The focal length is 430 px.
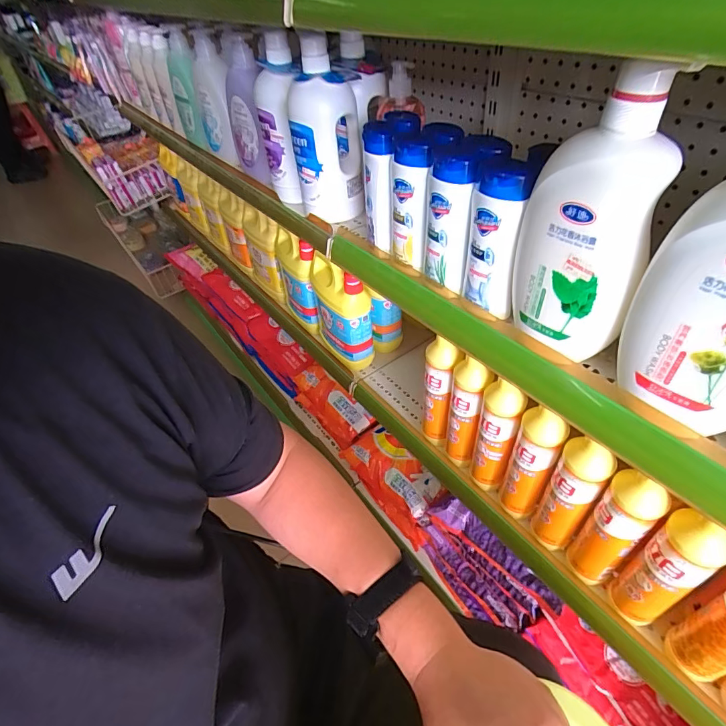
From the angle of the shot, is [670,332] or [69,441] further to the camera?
[670,332]

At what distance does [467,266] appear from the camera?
45.1 centimetres

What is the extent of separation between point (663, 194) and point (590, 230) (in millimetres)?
48

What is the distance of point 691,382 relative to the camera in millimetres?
313

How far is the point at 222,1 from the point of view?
0.596 metres

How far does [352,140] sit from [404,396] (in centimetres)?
44.3

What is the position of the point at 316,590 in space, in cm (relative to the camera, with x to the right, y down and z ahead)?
(-5.5, 27.0, 50.8)

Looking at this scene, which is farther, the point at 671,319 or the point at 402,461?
the point at 402,461

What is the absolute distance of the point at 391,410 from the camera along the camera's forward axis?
77.8 cm

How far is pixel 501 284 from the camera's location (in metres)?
0.428

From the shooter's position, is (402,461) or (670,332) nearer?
(670,332)

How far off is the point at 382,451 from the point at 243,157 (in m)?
0.682

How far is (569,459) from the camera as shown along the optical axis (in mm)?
475

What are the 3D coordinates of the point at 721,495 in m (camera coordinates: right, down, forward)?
(0.272, 0.100, 0.325)

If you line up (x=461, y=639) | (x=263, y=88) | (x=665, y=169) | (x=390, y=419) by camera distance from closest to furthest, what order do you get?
(x=665, y=169) < (x=461, y=639) < (x=263, y=88) < (x=390, y=419)

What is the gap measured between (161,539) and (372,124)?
18.91 inches

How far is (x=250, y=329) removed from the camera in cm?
136.0

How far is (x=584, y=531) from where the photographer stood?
0.520m

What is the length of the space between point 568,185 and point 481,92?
496 millimetres

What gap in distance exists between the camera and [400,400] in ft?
2.670

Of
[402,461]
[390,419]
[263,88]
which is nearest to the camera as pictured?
[263,88]

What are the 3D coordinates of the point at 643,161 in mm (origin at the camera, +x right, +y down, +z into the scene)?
(187, -134, 285)

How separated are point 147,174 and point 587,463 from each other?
5.305ft
